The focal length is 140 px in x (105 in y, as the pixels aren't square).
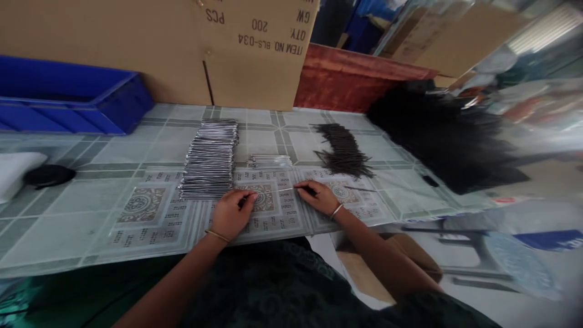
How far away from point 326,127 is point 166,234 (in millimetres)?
669

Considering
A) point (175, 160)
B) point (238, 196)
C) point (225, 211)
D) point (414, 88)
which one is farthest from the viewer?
point (414, 88)

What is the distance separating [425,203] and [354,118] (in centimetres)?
59.9

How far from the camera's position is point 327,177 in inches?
18.20

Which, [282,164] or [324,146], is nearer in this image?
[282,164]

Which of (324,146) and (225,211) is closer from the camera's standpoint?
(225,211)

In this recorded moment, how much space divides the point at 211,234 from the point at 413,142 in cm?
84.5

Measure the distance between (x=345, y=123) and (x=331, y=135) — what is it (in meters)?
0.23

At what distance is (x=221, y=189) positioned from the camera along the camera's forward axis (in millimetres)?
358

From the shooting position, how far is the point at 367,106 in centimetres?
78.0

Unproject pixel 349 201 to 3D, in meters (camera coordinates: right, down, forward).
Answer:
(0.185, 0.135, 0.416)

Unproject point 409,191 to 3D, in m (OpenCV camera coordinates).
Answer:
(0.426, 0.117, 0.494)

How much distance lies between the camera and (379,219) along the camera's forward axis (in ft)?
1.31

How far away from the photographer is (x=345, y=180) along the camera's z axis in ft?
1.53

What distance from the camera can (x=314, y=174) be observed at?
1.503ft

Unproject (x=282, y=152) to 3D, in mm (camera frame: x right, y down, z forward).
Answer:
(-7, -61, 502)

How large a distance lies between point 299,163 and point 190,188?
1.040 ft

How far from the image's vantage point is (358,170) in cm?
50.4

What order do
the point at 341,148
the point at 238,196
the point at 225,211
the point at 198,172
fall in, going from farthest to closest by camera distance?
the point at 341,148
the point at 198,172
the point at 238,196
the point at 225,211

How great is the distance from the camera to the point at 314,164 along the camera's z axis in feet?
1.60

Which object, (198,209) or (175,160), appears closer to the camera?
(198,209)

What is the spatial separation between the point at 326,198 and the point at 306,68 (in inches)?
25.27

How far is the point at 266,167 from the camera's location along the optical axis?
0.44 m
